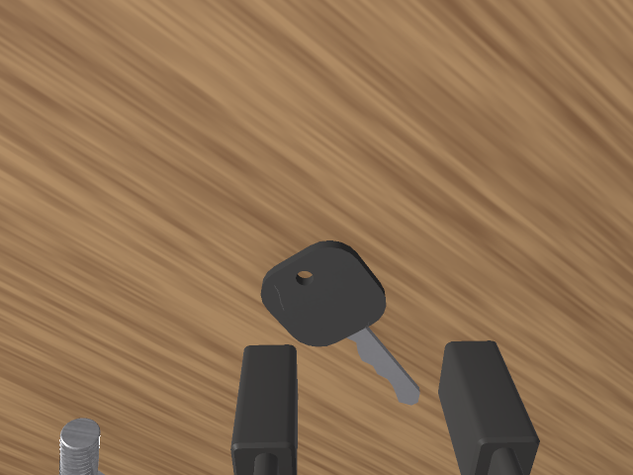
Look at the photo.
> From where this photo was taken, how far away is point x=45, y=222 in mm? No need to be exact. Digits only.
120
> What is the direct line distance between the key near x=334, y=307 and point x=388, y=463 in mm? No need to be exact. Digits only.
64
> Give me the difference in range between point x=151, y=262 and point x=32, y=83, the first being farther. Give it in mm. No need to be exact. Digits only.
21
> Are the camera and the key near x=334, y=307 separated by more than 280 millimeters?
No.
